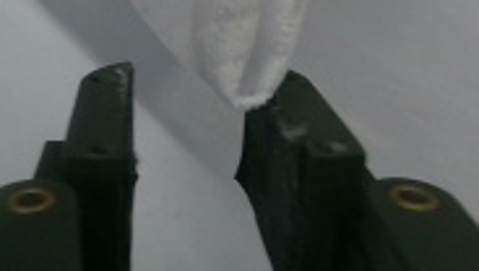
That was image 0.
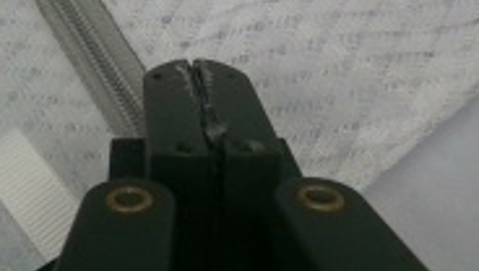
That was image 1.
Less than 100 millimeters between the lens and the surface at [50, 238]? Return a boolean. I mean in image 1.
true

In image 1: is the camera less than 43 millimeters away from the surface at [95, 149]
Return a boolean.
false

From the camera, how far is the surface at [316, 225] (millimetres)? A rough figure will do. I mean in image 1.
67 millimeters

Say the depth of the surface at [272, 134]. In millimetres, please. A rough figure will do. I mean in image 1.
78 millimeters

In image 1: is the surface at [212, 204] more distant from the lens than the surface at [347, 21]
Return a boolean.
false

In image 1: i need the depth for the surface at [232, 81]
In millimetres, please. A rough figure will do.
89 millimeters

